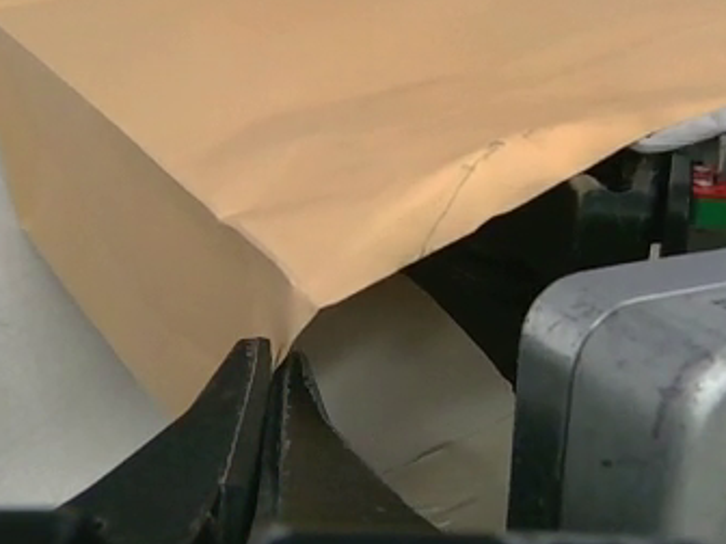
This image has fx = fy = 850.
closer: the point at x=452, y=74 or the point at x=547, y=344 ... The point at x=547, y=344
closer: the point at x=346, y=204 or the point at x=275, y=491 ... The point at x=275, y=491
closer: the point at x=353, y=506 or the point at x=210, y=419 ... The point at x=353, y=506
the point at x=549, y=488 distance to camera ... 8.5 cm
